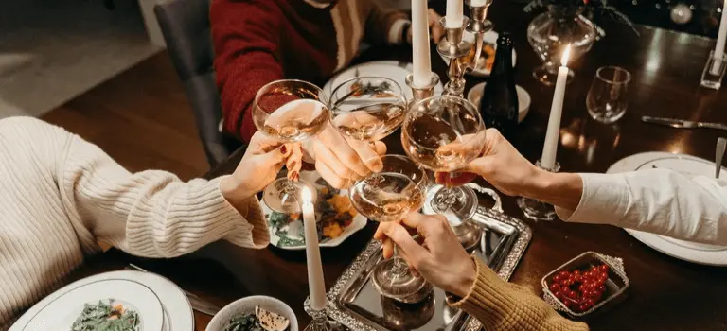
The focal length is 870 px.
From the viewpoint of this photo, the plate of salad located at (326, 217) is 120.6 cm away.
